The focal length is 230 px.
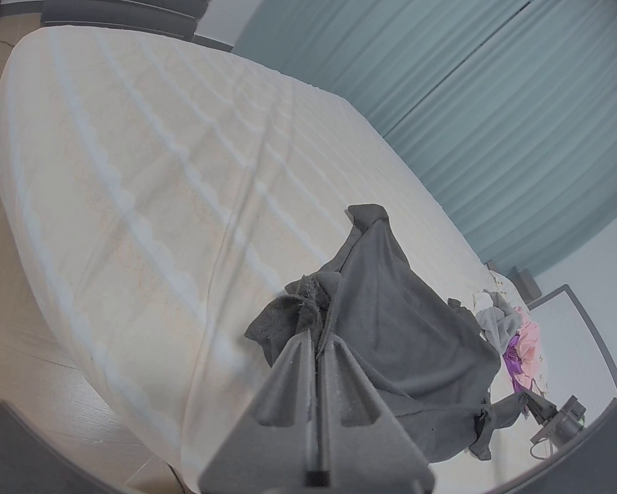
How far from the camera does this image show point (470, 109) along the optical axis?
1113 millimetres

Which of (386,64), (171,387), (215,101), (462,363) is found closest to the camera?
(171,387)

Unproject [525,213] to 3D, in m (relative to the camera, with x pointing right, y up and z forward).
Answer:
(1.595, 0.205, 1.232)

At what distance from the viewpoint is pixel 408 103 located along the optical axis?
1278 millimetres

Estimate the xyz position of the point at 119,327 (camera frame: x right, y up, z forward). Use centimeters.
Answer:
(-11.7, -5.3, 11.4)

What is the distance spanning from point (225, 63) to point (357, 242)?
488mm

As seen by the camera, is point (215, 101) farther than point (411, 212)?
No

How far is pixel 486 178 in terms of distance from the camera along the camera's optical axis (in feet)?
4.160

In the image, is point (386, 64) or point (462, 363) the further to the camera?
point (386, 64)

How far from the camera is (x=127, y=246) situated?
13.7 cm

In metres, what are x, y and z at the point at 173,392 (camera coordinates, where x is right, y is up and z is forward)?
(-0.083, -0.091, 0.116)

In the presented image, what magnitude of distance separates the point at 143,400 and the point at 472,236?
77.24 inches

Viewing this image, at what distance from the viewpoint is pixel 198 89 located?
279 millimetres

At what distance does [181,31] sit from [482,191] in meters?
2.630

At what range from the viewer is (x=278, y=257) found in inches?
8.85

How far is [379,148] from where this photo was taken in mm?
921

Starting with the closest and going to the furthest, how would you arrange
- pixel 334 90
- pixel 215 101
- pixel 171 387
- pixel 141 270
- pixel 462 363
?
pixel 171 387 < pixel 141 270 < pixel 215 101 < pixel 462 363 < pixel 334 90

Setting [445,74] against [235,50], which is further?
[235,50]

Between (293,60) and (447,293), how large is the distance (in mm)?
1939

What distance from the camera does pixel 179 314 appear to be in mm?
142

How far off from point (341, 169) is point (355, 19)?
1.627m

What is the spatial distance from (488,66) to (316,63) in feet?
4.099

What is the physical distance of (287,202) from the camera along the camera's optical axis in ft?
0.921
